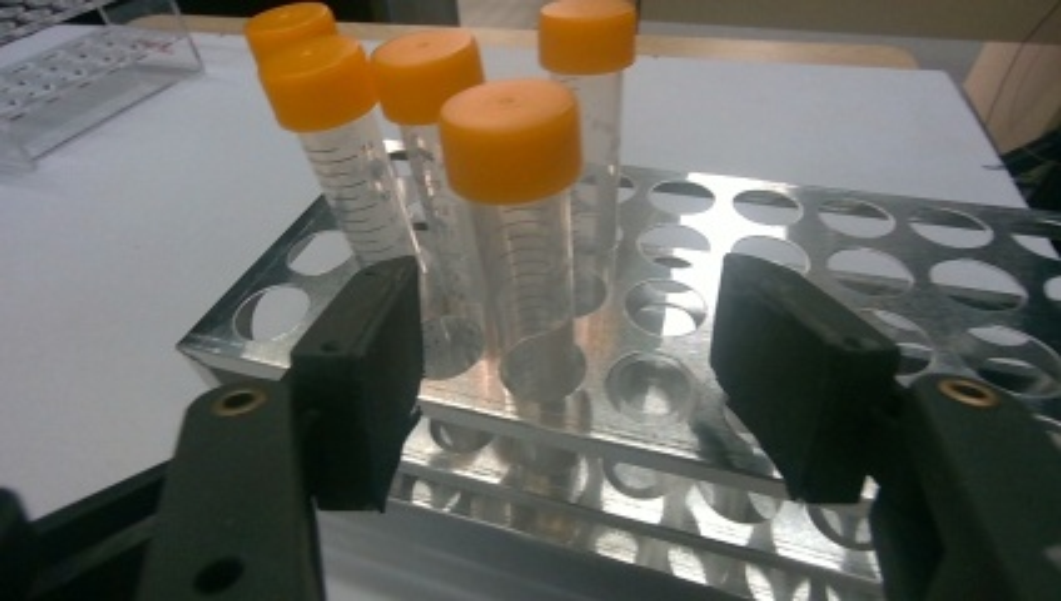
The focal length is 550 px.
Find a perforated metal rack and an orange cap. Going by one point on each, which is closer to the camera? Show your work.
Perforated metal rack: at (491, 467), depth ≈ 12.8 cm
Orange cap: at (426, 63), depth ≈ 9.7 cm
Depths: 9.7 < 12.8
Closer: orange cap
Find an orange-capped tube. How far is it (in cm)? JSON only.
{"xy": [509, 118], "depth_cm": 7.8}
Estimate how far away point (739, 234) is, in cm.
14.4
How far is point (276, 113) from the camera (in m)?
0.105
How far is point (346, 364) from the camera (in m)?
0.071
